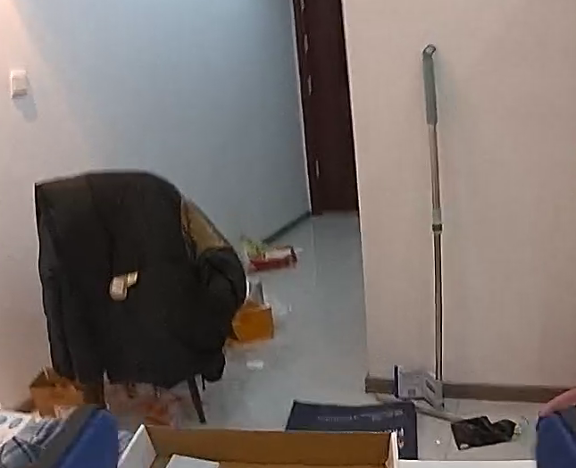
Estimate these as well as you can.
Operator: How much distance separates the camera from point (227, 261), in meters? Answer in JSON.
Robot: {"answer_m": 1.58}
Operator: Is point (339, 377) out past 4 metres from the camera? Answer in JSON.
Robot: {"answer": false}
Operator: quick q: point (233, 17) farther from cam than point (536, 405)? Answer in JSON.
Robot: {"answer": true}
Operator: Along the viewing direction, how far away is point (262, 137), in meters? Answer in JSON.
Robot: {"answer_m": 3.95}
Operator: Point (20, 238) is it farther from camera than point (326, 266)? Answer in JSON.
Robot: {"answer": false}
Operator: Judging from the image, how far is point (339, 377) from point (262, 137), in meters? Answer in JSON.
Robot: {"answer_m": 2.30}
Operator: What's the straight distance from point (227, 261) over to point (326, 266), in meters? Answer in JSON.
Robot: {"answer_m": 1.84}
